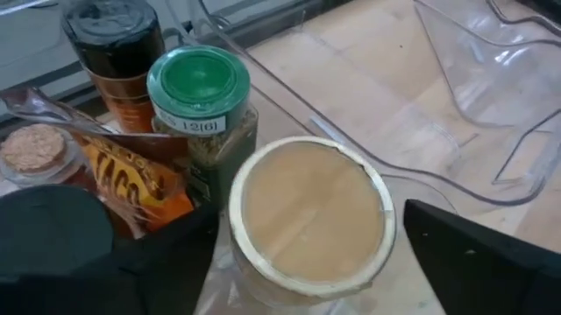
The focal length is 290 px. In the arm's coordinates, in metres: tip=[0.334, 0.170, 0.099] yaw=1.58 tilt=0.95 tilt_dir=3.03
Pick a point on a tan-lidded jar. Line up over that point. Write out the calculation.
Tan-lidded jar: at (312, 218)
Where the gripper would land: (309, 209)
Offset right in the picture ≈ 0.000 m
Offset up in the picture ≈ -0.006 m
Picture right, in the arm's axes = (cos(yaw), sin(yaw)) = (cos(1.58), sin(1.58)) = (-0.009, 1.000)
Picture up, in the arm's axes = (-sin(yaw), cos(yaw)) = (-1.000, -0.009)
Move = offset right · picture right + offset up · picture up = 0.000 · (-0.009, 1.000) + (-0.006) · (-1.000, -0.009) = (0.006, 0.000) m
Target = tip + move = (0.334, 0.170) + (0.006, 0.000) = (0.340, 0.170) m
Length of the move = √(0.006² + 0.000²) = 0.006 m
Lined up to begin with (within 0.02 m)? 0.006 < 0.02, so yes
